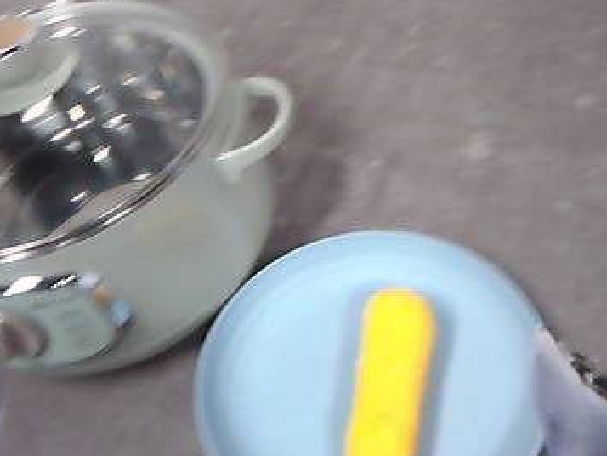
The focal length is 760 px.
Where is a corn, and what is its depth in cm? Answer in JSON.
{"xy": [388, 399], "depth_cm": 40.3}
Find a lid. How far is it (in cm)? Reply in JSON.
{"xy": [48, 125], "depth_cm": 56.2}
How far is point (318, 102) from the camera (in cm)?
62.8
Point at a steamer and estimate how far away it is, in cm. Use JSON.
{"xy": [160, 239], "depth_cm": 42.1}
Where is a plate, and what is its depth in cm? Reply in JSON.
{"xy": [260, 407], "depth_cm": 45.3}
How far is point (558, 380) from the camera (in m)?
0.123
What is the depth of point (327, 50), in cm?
67.0
